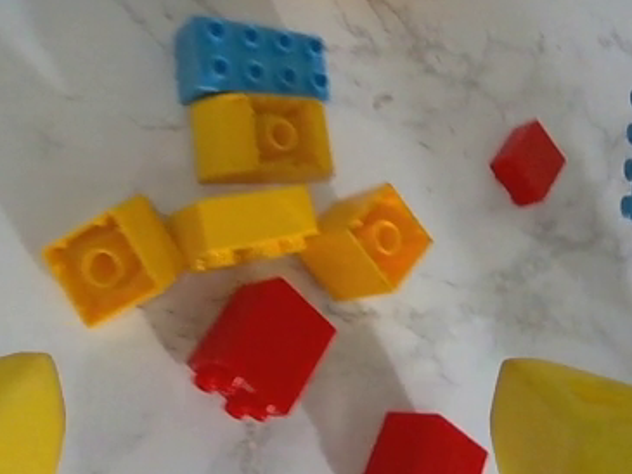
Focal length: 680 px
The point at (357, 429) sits 29.4 centimeters from the camera.
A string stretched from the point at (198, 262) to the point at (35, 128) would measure 7.6 centimeters.
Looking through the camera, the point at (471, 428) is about 33.1 centimeters away.
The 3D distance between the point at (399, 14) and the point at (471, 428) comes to 21.2 centimeters.
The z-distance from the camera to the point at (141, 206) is 23.4 centimeters.
